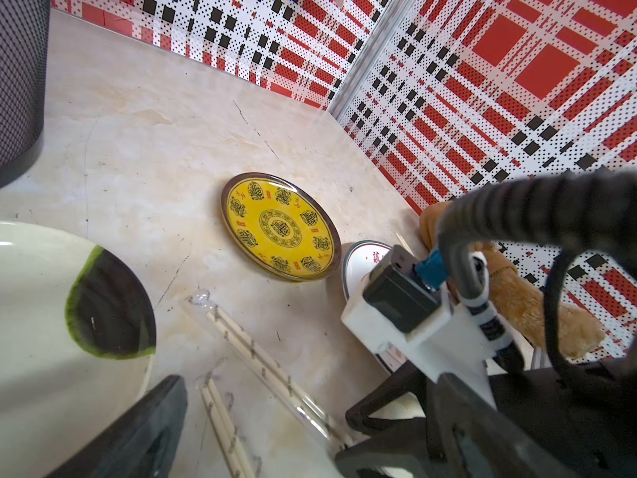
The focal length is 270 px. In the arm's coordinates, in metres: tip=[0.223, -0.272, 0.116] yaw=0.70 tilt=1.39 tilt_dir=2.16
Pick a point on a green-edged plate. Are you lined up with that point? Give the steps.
Green-edged plate: at (6, 310)
Spot straight below the gripper: (215, 464)
Error right in the image: about -0.129 m
Error up in the image: about 0.046 m
Image right, in the arm's axes = (cos(yaw), sin(yaw)) = (cos(0.70), sin(0.70)) = (0.765, 0.644)
Image up, in the arm's axes = (-sin(yaw), cos(yaw)) = (-0.644, 0.765)
Move = error right * image right + error up * image up = -0.129 * (0.765, 0.644) + 0.046 * (-0.644, 0.765) = (-0.128, -0.048) m
Goal = tip + move = (0.223, -0.272) + (-0.128, -0.048) = (0.095, -0.320) m
Distance to move = sqrt((-0.128)^2 + (-0.048)^2) = 0.137 m
Lined up (within 0.02 m)? 0.137 >= 0.02, so no
